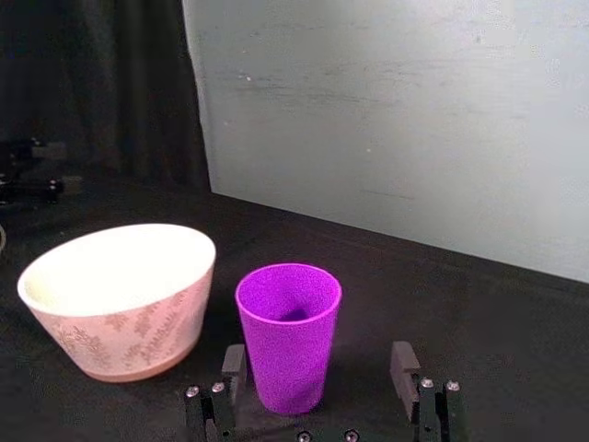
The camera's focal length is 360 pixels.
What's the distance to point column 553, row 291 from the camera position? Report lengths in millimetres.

approximately 366 millimeters

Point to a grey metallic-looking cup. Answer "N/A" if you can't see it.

N/A

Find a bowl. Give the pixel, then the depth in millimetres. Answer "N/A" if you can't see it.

column 121, row 295, 323 millimeters

